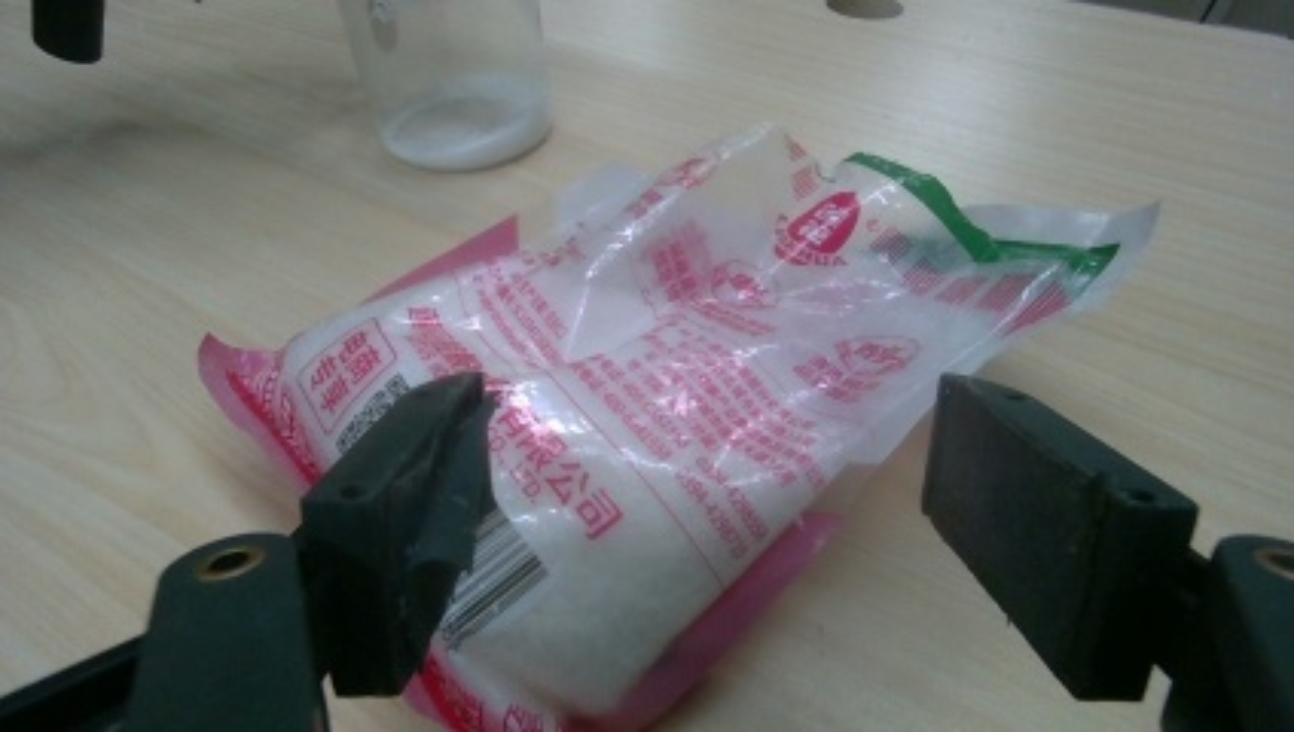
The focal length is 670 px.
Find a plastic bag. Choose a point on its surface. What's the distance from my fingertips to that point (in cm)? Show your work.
Where the fingertips would meet: at (698, 404), depth ≈ 11.2 cm
Plastic bag: at (712, 340), depth ≈ 16.1 cm
Ahead = object depth - fingertip depth = 16.1 - 11.2 = 4.9 cm
Right of the fingertips ≈ 0.7 cm
Down from the fingertips ≈ -1.3 cm
Straight-line distance = √(ahead² + right² + down²) = √(4.9² + 0.7² + (-1.3)²) = 5.1 cm
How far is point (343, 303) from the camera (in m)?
0.234
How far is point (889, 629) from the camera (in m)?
0.156
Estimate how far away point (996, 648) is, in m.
0.152
